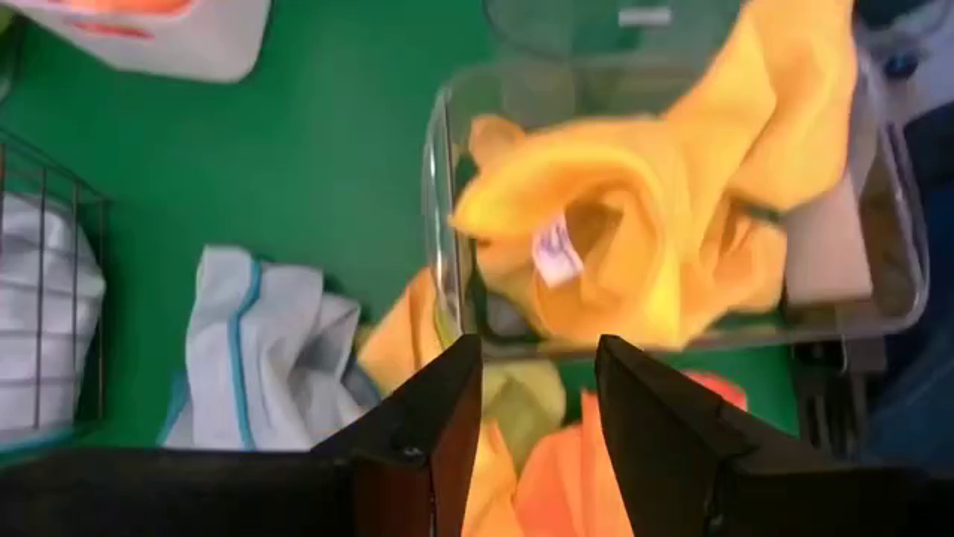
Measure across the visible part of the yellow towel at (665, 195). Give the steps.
Actual size ≈ 21.0 cm
Opposite edges: (482, 274), (846, 118)
Size in pixels = √((846 − 482)² + (274 − 118)²) = 396 px
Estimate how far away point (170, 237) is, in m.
0.345
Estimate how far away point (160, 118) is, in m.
0.360
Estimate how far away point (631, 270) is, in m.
0.221
